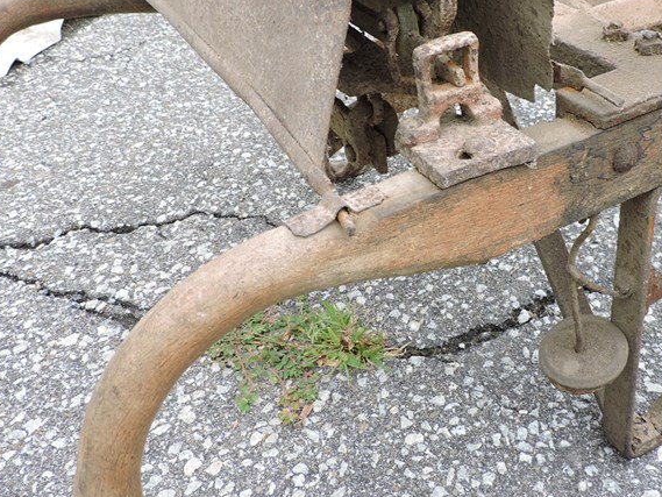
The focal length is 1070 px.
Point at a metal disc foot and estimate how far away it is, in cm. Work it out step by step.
Location: (588, 359)
Opposite edges: (540, 368), (628, 343)
Size in pixels = √((628 - 540)² + (368 - 343)²) = 91 px
True size ≈ 7.4 cm
Depth = focal length · true size / size in pixels = 1070 · 7.4 / 91 = 87.0 cm
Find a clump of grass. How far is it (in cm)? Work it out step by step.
Location: (298, 355)
Opposite edges: (214, 360), (382, 334)
Size in pixels = √((382 - 214)² + (360 - 334)²) = 170 px
True size ≈ 17.6 cm
Depth = focal length · true size / size in pixels = 1070 · 17.6 / 170 = 110.8 cm
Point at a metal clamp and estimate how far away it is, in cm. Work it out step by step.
Location: (457, 116)
Opposite edges: (434, 40), (475, 176)
Size in pixels = √((475 - 434)² + (176 - 40)²) = 142 px
True size ≈ 9.0 cm
Depth = focal length · true size / size in pixels = 1070 · 9.0 / 142 = 67.8 cm
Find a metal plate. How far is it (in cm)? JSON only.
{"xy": [650, 71], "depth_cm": 76.3}
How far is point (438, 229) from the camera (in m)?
0.670
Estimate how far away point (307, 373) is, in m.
1.093
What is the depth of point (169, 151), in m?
1.489
